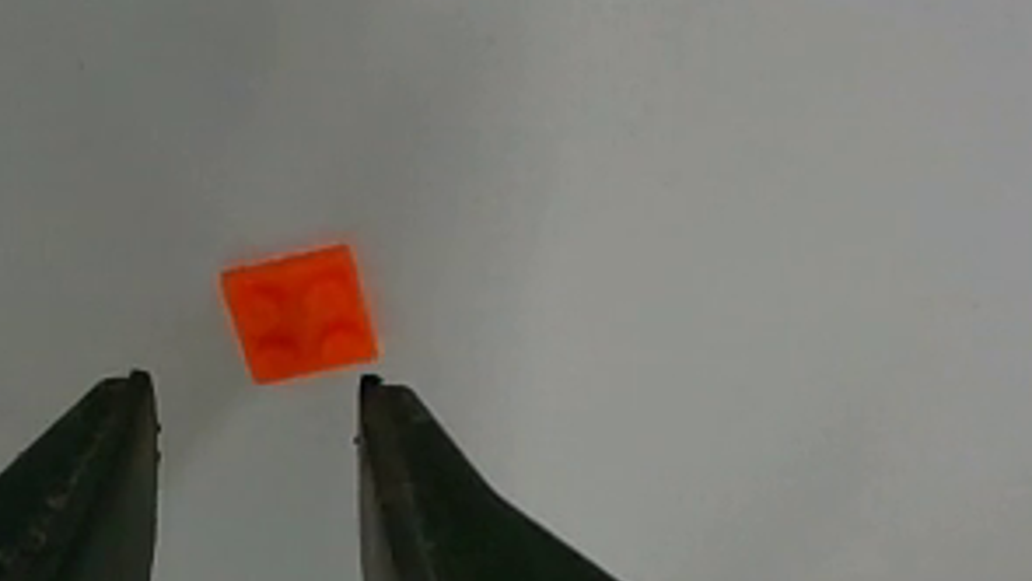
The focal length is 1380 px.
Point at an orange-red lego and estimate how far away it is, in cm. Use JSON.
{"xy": [295, 306], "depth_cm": 16.6}
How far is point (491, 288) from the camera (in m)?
0.166
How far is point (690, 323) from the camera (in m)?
0.170
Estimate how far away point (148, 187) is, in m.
0.156
